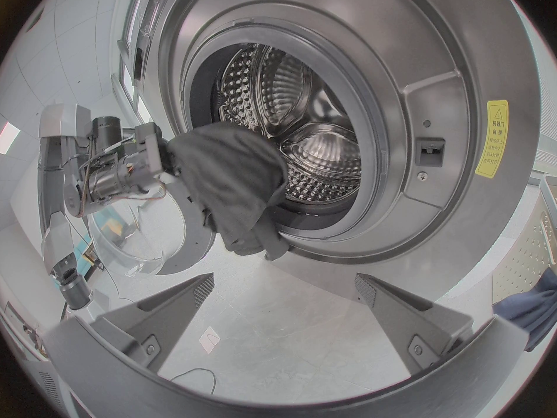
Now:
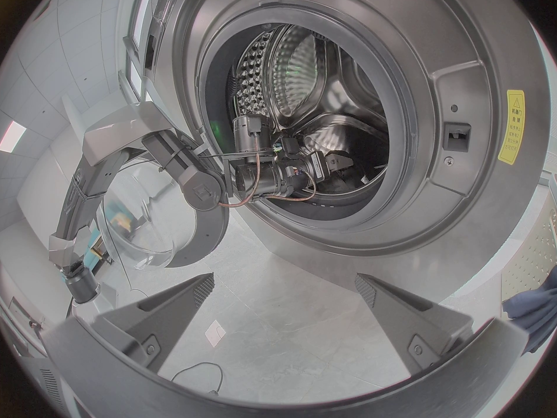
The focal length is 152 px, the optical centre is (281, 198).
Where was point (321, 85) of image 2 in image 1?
[307, 94]
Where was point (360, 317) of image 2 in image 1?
[349, 322]
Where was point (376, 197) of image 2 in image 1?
[353, 209]
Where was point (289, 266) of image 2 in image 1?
[279, 272]
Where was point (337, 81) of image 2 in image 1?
[322, 91]
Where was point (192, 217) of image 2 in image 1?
[181, 225]
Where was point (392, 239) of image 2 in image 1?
[372, 249]
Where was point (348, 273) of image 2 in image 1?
[335, 280]
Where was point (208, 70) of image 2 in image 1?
[191, 85]
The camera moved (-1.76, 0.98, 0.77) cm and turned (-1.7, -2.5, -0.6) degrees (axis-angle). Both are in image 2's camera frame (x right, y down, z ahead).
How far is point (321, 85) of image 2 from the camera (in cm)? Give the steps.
In image 1: (307, 94)
Lens distortion: too large to triangulate
Estimated depth ~ 33.2 cm
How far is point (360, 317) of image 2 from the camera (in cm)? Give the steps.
In image 1: (349, 322)
Lens distortion: too large to triangulate
Estimated depth ~ 33.3 cm
